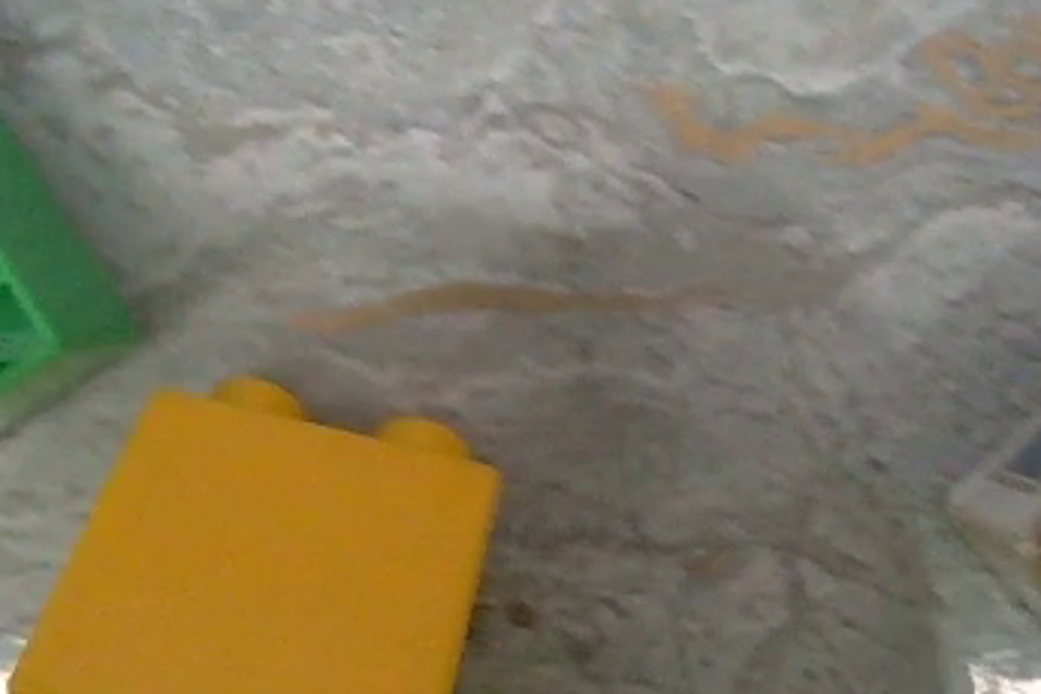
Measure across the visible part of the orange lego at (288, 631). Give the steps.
Physical size ≈ 3.1 cm
Opposite edges: (62, 576), (452, 671)
Size in the image = sqrt((452 - 62)^2 + (671 - 576)^2) = 401 px
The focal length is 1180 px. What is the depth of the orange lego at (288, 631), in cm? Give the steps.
Distance from the camera = focal length * physical size / size in the image = 1180 * 3.1 / 401 = 9.1 cm
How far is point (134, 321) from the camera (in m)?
0.113
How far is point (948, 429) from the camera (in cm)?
11.5
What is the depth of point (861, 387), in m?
0.114
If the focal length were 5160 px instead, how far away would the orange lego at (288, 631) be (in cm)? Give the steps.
Distance from the camera = focal length * physical size / size in the image = 5160 * 3.1 / 401 = 39.9 cm
